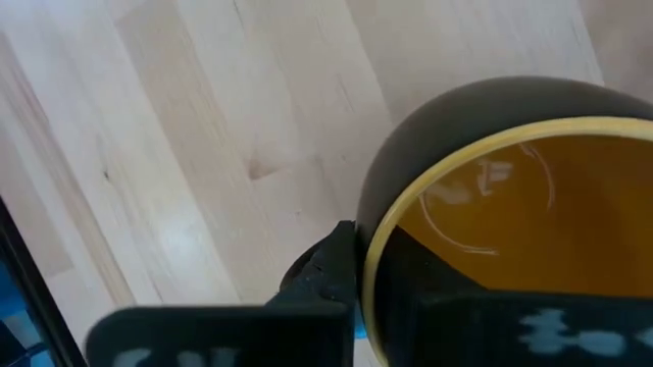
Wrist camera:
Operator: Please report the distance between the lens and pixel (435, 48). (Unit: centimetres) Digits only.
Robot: 16.6
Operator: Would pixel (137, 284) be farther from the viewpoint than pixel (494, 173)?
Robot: yes
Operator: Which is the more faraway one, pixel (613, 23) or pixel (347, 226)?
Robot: pixel (613, 23)
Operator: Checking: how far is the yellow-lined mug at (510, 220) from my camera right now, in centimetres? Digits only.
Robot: 14.4
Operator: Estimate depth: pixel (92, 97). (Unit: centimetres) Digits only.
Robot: 23.4
